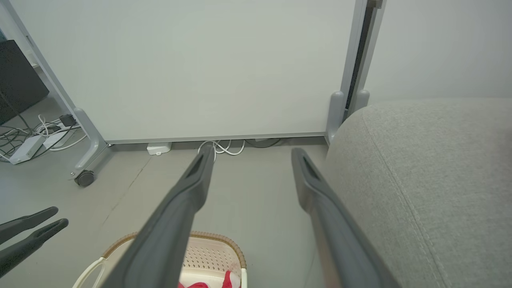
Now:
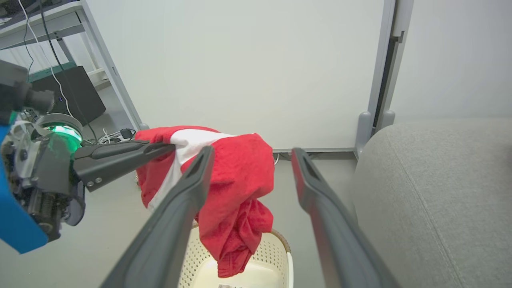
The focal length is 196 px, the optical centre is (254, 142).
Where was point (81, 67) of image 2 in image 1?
[13, 43]
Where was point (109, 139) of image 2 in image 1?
[46, 127]
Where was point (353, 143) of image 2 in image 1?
[324, 127]
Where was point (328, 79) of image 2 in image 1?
[296, 52]
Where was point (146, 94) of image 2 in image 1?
[74, 70]
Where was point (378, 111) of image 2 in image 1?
[351, 91]
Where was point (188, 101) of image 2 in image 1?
[128, 79]
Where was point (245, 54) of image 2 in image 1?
[194, 17]
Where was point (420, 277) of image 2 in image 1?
out of view
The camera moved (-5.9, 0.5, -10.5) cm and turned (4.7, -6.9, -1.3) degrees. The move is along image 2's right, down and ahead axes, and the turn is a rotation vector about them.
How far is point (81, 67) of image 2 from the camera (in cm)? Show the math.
Match in image 1: (13, 43)
Lens distortion: too large to triangulate
Estimated depth ≈ 167.2 cm
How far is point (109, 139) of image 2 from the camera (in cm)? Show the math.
Match in image 1: (46, 127)
Lens distortion: too large to triangulate
Estimated depth ≈ 130.8 cm
